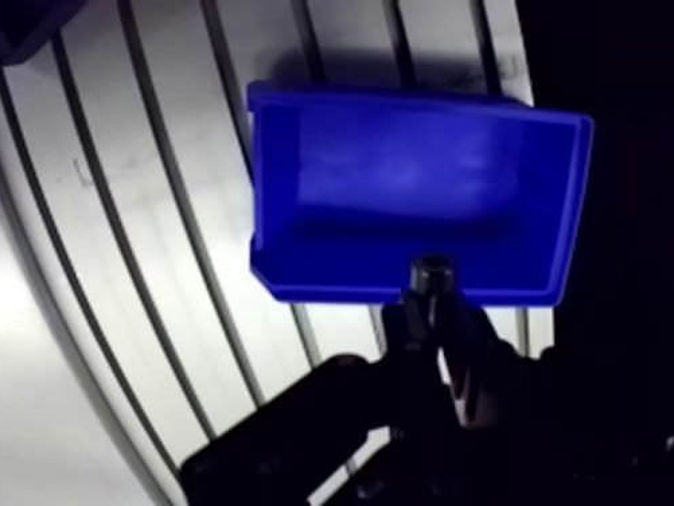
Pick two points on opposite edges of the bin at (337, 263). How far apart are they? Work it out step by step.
Physical size ~ 17.1 cm
Edge pixels: (255, 192), (581, 205)
Size in pixels = sqrt((581 - 255)**2 + (205 - 192)**2) = 326 px
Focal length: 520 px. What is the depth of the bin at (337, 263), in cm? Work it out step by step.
Distance from the camera = focal length * physical size / size in pixels = 520 * 17.1 / 326 = 27.3 cm
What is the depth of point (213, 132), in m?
0.293
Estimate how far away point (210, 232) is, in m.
0.317
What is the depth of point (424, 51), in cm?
27.8
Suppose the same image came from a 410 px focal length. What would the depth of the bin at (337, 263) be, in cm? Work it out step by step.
Distance from the camera = focal length * physical size / size in pixels = 410 * 17.1 / 326 = 21.5 cm
